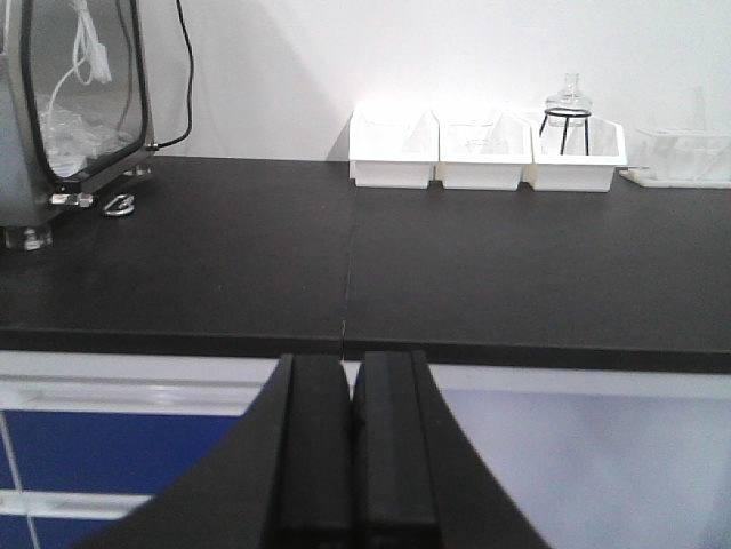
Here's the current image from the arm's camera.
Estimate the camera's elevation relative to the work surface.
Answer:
It's 0.268m up.
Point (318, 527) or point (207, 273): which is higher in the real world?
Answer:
Point (318, 527) is higher.
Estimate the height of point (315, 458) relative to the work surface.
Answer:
Its height is 0.204m.
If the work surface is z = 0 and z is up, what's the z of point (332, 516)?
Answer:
Its height is 0.205m.
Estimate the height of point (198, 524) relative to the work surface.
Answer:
Its height is 0.213m.
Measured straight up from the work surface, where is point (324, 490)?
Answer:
Its height is 0.205m.
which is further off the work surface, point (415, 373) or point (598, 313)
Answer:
It's point (415, 373).
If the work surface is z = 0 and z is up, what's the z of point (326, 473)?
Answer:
Its height is 0.204m.
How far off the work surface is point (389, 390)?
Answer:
It's 0.206m up.
